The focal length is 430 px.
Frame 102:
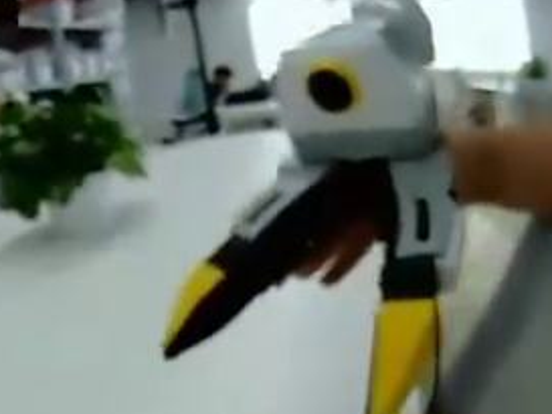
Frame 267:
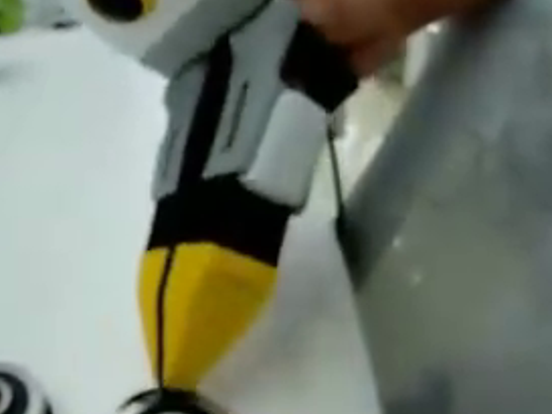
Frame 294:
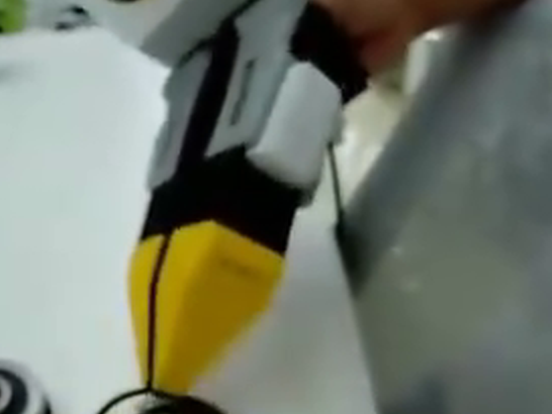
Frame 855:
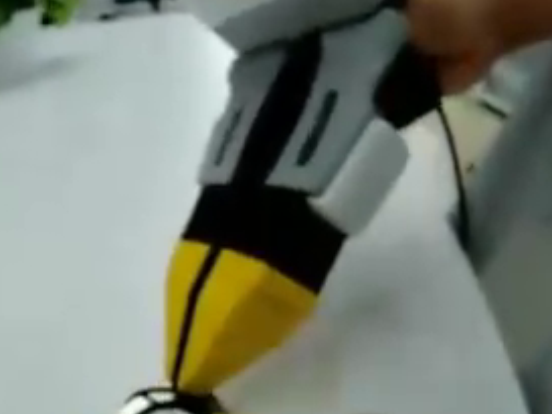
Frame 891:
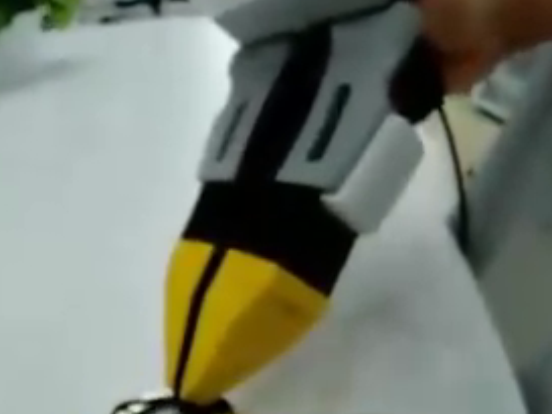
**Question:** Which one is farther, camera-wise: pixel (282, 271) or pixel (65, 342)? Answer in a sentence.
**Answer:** Pixel (65, 342) is deeper.

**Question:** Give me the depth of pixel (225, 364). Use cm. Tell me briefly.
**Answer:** 11.1 cm from the camera.

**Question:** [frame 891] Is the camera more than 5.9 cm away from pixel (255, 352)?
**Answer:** Yes.

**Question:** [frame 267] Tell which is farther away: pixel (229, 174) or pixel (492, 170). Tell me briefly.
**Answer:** Probably pixel (492, 170).

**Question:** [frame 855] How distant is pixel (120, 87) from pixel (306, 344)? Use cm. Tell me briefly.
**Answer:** Straight line: 48.4 cm.

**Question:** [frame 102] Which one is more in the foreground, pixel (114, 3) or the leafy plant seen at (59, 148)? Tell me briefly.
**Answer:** The leafy plant seen at (59, 148), it seems.

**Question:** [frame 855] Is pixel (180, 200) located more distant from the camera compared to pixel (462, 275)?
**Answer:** Yes.

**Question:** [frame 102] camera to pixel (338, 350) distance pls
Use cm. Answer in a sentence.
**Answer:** The depth is 42.9 cm.

